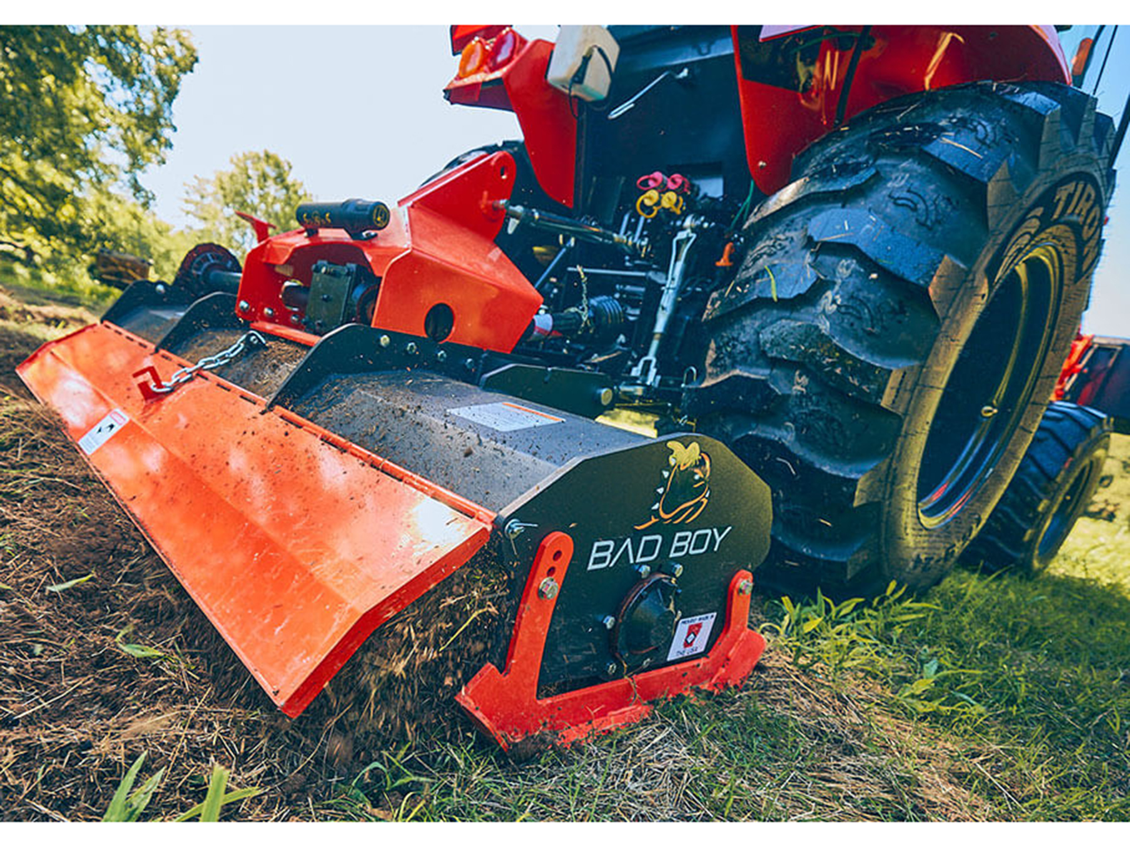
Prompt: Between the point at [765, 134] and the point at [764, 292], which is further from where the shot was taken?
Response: The point at [765, 134].

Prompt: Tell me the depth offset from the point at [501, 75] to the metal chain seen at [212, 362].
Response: -0.36 metres.

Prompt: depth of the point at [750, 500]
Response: 1.62 metres.

